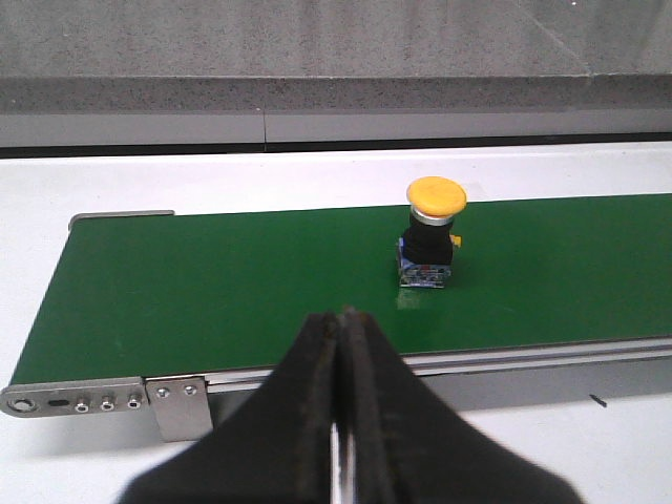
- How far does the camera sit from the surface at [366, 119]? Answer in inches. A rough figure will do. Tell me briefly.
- Maybe 24 inches.
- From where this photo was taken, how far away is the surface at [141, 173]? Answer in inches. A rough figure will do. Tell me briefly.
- About 22 inches from the camera.
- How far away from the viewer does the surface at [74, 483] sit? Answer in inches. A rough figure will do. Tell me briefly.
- Depth: 13 inches.
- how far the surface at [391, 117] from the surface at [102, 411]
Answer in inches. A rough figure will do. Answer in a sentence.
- It comes to 17 inches.
